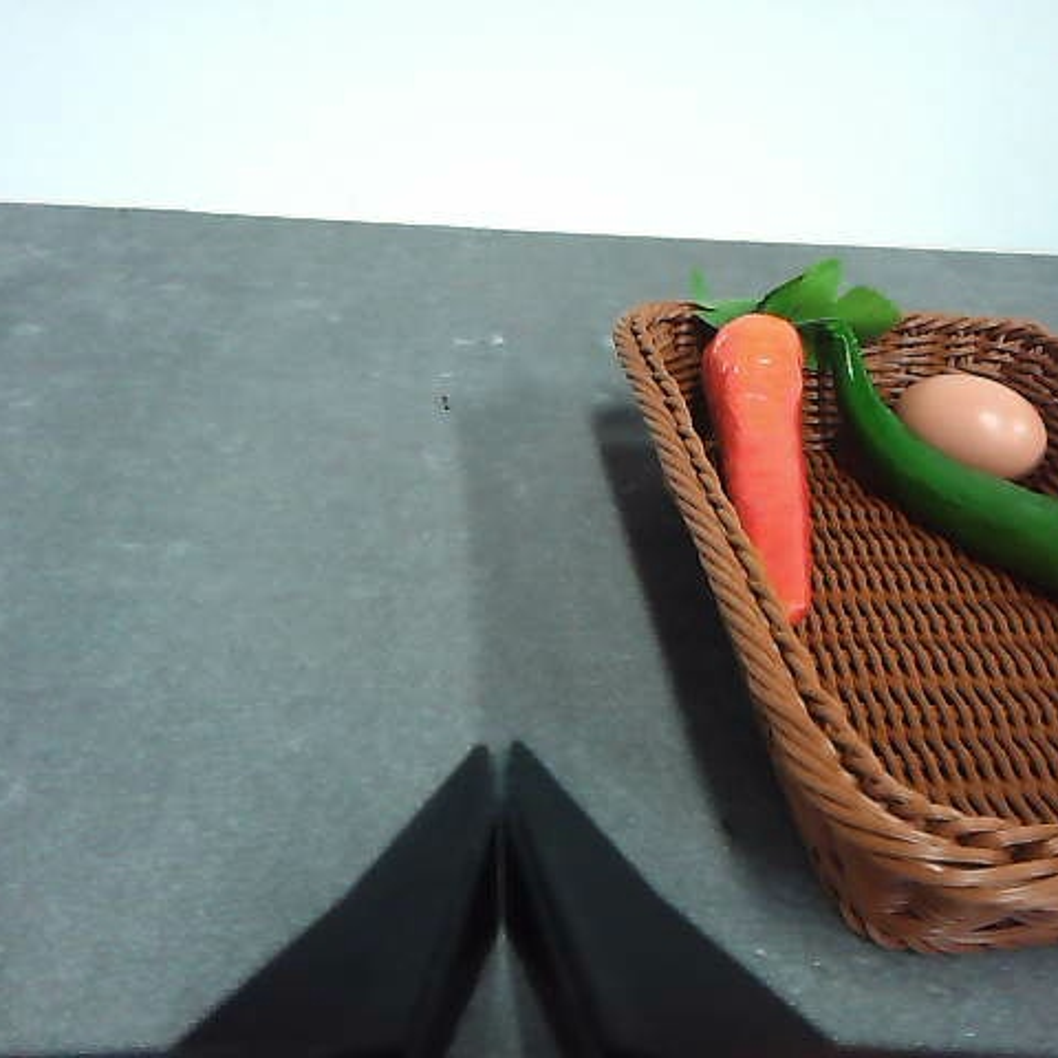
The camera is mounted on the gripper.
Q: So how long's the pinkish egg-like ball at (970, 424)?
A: 2.3in.
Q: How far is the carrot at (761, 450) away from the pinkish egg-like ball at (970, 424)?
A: 4.1in.
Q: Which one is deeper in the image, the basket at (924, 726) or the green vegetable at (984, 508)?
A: The green vegetable.
